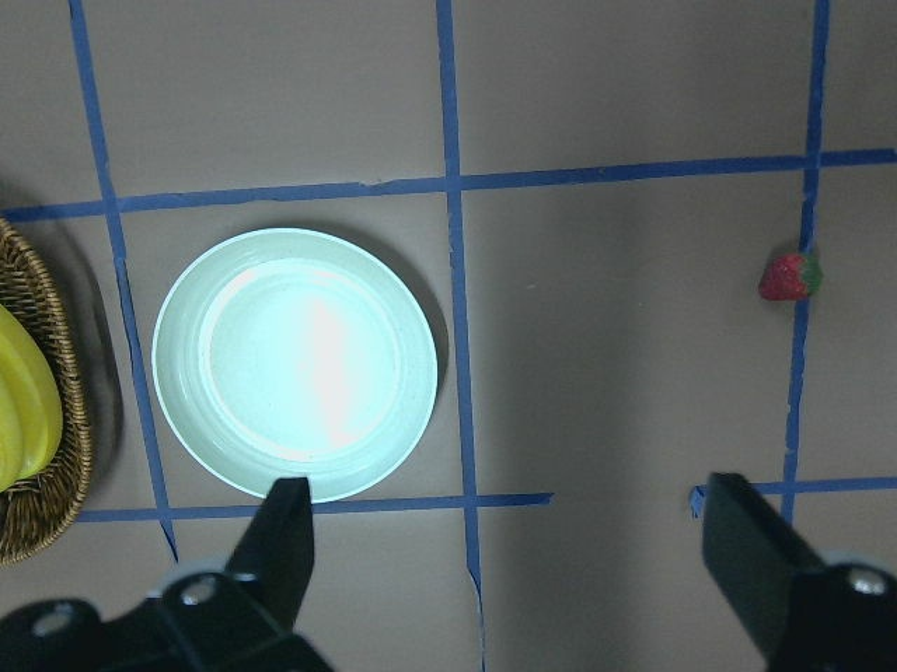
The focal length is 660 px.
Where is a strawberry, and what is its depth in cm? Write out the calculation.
Position in the image: (792, 276)
Opposite edges: (790, 254), (790, 300)
Span in pixels = 300 - 254 = 46 px
True span ≈ 3.0 cm
Depth = focal length * true span / span in pixels = 660 * 3.0 / 46 = 43.0 cm
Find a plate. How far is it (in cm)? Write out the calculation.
Position in the image: (295, 350)
Opposite edges: (153, 353), (436, 374)
Span in pixels = sqrt((436 - 153)^2 + (374 - 353)^2) = 284 px
True span ≈ 19.6 cm
Depth = focal length * true span / span in pixels = 660 * 19.6 / 284 = 45.5 cm
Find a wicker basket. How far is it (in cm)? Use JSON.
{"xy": [42, 504], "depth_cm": 48.5}
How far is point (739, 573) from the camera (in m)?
0.13
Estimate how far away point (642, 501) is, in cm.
49.4
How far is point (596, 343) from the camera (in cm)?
46.5
